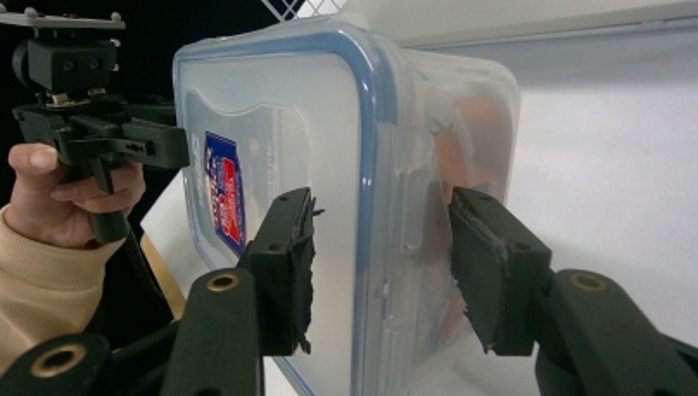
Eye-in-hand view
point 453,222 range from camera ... 3.7 inches
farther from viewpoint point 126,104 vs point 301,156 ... Point 126,104
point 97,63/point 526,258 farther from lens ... Point 97,63
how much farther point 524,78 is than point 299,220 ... 6.0 inches
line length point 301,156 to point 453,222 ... 2.0 inches
